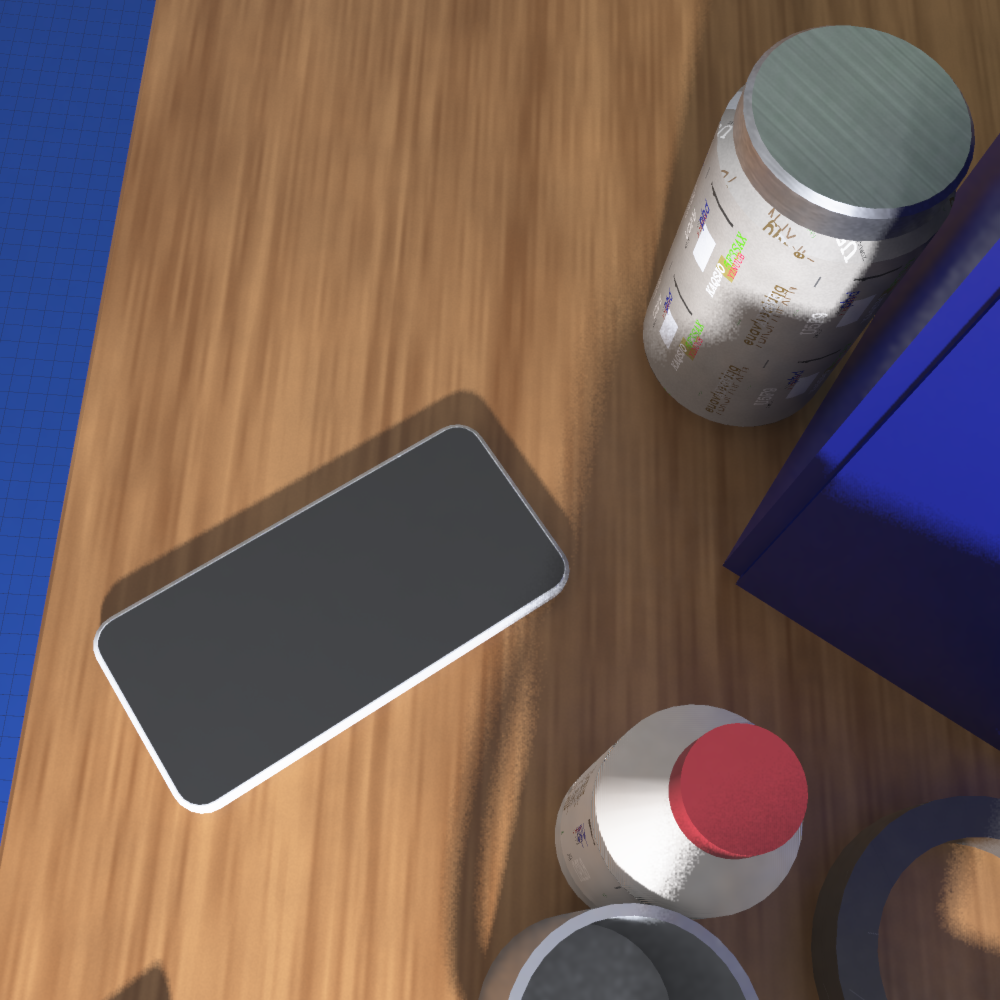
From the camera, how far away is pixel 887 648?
0.402 m

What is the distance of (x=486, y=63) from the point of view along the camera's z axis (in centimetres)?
50.7

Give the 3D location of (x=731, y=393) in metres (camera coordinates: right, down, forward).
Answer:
(0.084, -0.039, 0.425)

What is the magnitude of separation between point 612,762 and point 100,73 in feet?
4.330

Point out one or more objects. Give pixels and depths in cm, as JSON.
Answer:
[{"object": "phone", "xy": [327, 616], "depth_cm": 40.6}]

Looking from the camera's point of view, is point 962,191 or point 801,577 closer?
point 801,577

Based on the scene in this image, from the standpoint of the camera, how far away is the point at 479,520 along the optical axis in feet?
1.388

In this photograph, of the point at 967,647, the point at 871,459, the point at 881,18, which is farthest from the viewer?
the point at 881,18

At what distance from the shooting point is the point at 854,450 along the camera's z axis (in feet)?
1.059

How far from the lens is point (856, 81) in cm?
34.0

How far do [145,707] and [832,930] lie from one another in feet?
0.769

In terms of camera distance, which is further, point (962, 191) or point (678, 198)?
point (678, 198)

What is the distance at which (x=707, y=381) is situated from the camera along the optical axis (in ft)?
1.393

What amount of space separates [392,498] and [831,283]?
16.9cm

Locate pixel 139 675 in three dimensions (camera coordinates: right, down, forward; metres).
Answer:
(-0.121, 0.059, 0.394)

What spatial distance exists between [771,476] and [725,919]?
162 mm

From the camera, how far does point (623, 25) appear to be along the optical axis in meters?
0.521

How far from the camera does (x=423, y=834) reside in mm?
391
